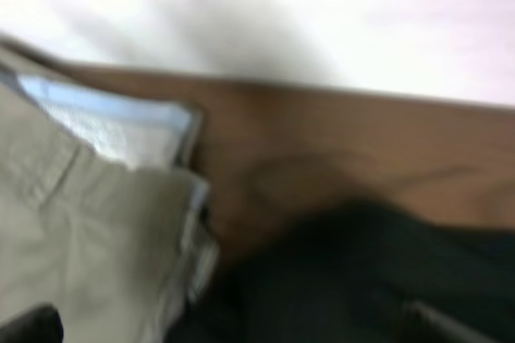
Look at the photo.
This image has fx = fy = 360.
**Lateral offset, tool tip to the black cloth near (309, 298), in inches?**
right: 2.4 in

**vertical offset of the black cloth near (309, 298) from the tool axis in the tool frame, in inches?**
down: 4.5 in

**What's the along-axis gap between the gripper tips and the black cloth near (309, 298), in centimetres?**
13.4 cm

